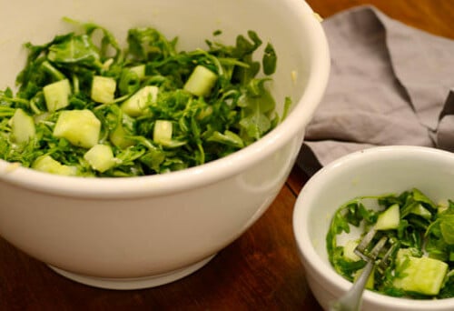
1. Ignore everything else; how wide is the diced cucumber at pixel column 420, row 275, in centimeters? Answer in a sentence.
From the image, the width of the diced cucumber at pixel column 420, row 275 is estimated at 3 centimeters.
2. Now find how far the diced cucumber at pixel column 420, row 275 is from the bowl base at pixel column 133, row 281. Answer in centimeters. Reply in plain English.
Straight-line distance, the bowl base at pixel column 133, row 281 to the diced cucumber at pixel column 420, row 275: 18 centimeters.
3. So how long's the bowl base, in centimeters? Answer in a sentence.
The true length of the bowl base, not its pixel size, is 10 centimeters.
